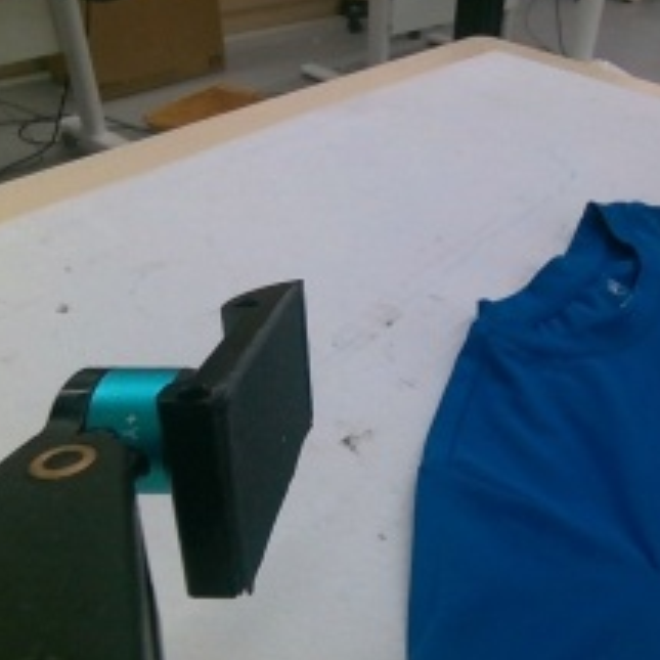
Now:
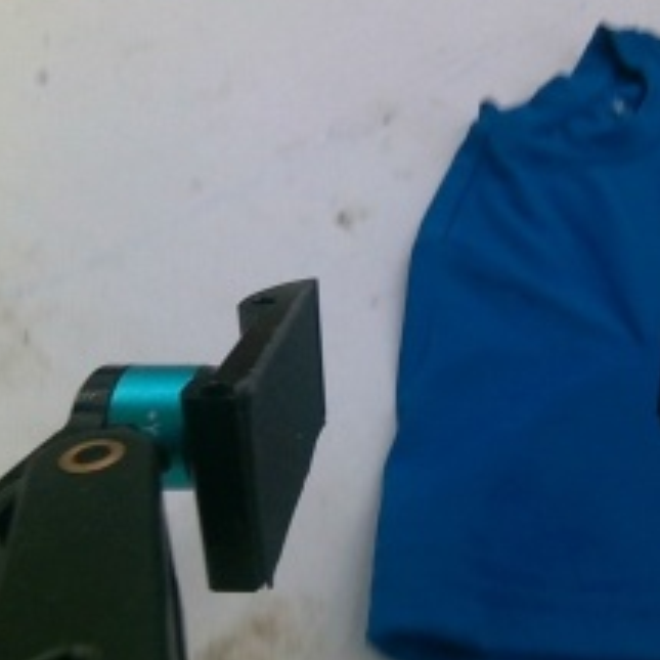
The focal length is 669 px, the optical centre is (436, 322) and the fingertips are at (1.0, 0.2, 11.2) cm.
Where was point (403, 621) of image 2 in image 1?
out of view
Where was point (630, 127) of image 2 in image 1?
[627, 309]
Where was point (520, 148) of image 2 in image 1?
[519, 346]
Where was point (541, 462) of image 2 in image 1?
out of view
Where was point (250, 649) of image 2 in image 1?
out of view
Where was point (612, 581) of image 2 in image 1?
out of view
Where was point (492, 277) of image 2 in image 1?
[499, 499]
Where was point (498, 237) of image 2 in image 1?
[503, 449]
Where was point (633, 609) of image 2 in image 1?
out of view
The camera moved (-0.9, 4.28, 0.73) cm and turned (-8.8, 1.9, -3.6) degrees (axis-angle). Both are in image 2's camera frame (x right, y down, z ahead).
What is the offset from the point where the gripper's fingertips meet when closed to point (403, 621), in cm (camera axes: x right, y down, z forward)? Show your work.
Match in image 1: out of view, so can't triangulate
Estimated depth ≈ 15.9 cm
Right of the camera = (x - centre x) · depth / focal length = (403 - 436) · 15.9 / 669 = -0.8 cm
Down from the camera = (y - centre y) · depth / focal length = (621 - 322) · 15.9 / 669 = 7.1 cm
From the fingertips = (right, down, depth) - fingertips = (-0.8, 7.1, 15.9) - (1.0, 0.2, 11.2) = (-1.8, 6.9, 4.7) cm
Between the fingers? no
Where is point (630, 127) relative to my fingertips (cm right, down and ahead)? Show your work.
Match in image 1: (627, 309)
Lens distortion: small
With the camera's turn undone = (627, 309) rotated by (8.8, -1.9, 3.6) degrees = (609, 217)
Parallax in y = 217 - 127 = 90 px
Pixels from centre = 217 - 322 = -105 px
Depth = (focal length · move down - pixels from centre · move ahead) / parallax = (669 · 4.28 - (-105) · 0.73) / 90 = (2863.32 - (-76.65)) / 90 = 2939.97 / 90 = 32.7 cm
Right of the camera = (x - centre x) · depth / focal length = (630 - 436) · 32.7 / 669 = 9.5 cm
Down from the camera = (y - centre y) · depth / focal length = (127 - 322) · 32.7 / 669 = -9.5 cm
From the fingertips = (right, down, depth) - fingertips = (9.5, -9.5, 32.7) - (1.0, 0.2, 11.2) = (8.5, -9.7, 21.5) cm
Between the fingers? no
